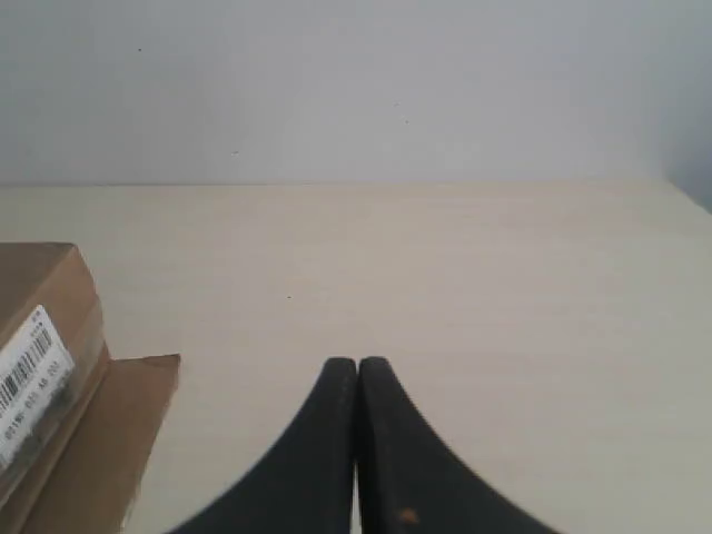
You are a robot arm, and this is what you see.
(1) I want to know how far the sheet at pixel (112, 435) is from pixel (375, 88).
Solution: 461 mm or so.
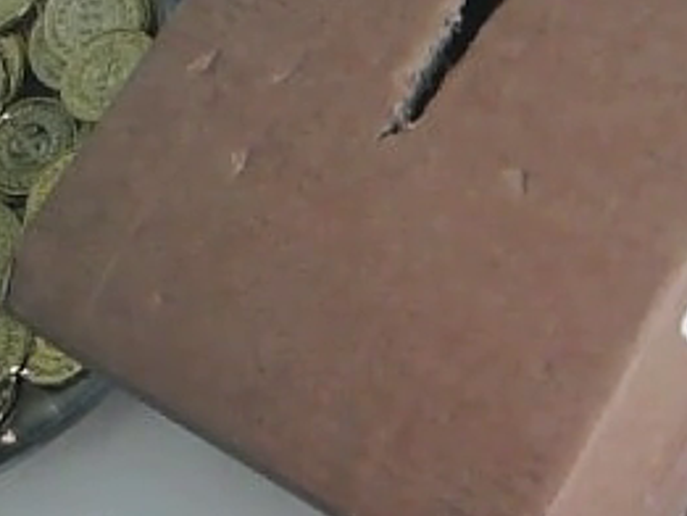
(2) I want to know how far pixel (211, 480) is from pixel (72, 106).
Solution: 130 mm or so.
